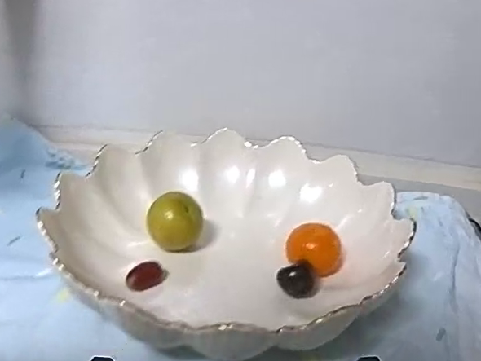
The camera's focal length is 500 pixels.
Q: I'm curious, is the green fruit at (175, 220) wider than 86 mm? Return a boolean.
A: False
Q: Picture-wise, does getting the green fruit at (175, 220) to the white scalloped bowl at (220, 305) require moving it down or up?
A: Down.
